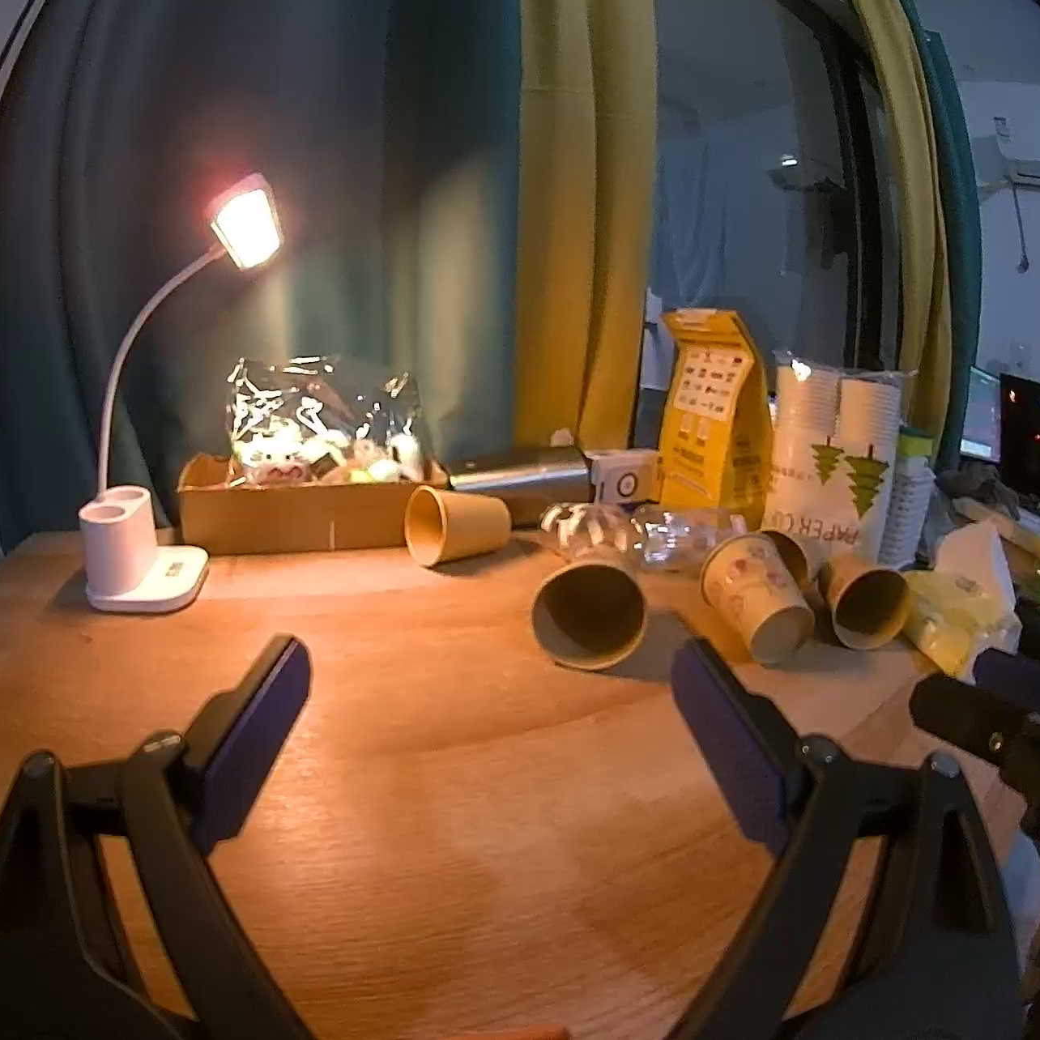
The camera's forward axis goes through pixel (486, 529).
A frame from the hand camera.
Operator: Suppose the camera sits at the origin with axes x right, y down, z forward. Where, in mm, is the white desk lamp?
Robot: (-269, 44, 306)
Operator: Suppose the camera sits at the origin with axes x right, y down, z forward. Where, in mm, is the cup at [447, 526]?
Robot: (-33, 9, 411)
